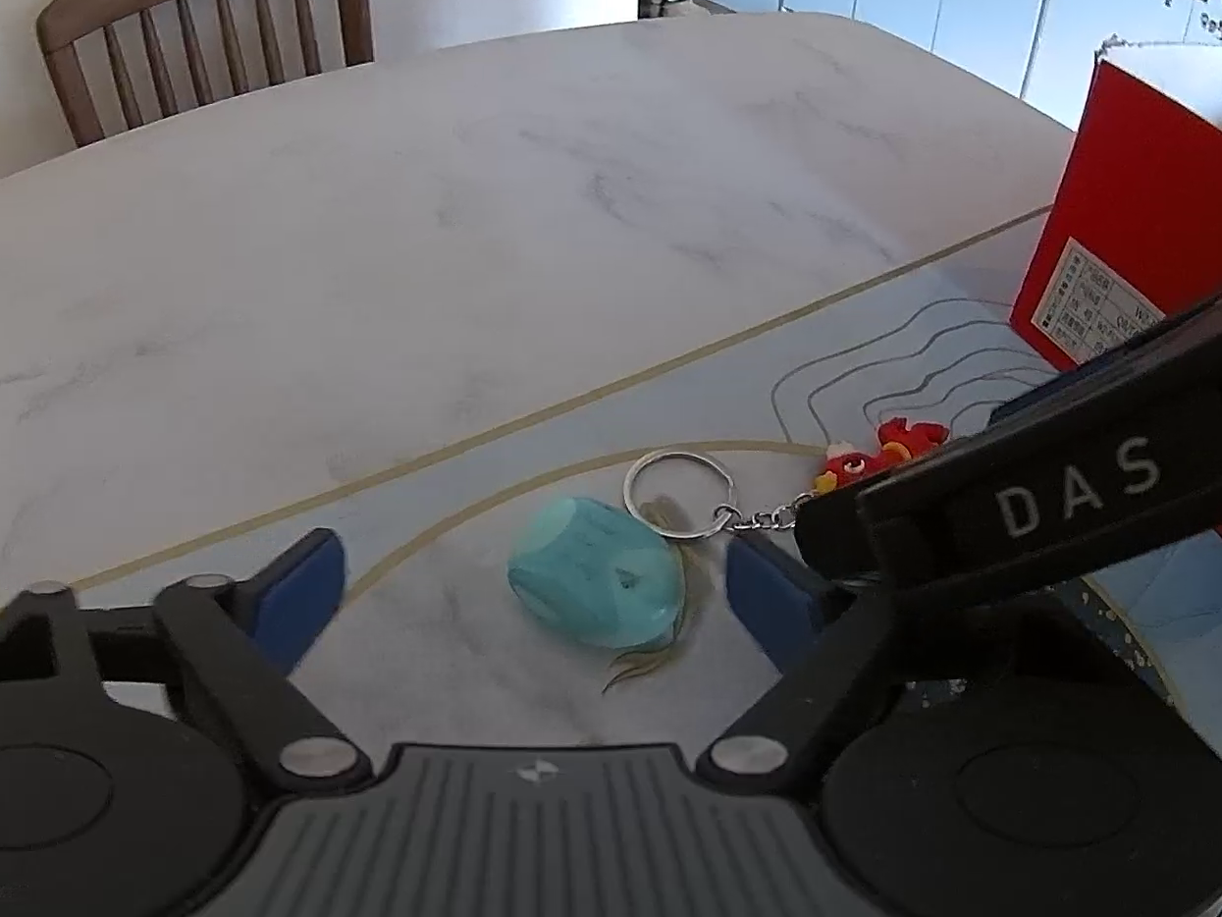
- To line the teal charm up vertically with the red-orange toy in the picture, must the teal charm slide to the right?
= yes
- To put the red-orange toy dead centre, is aiming the camera a bit more to the left the correct fix?
= no
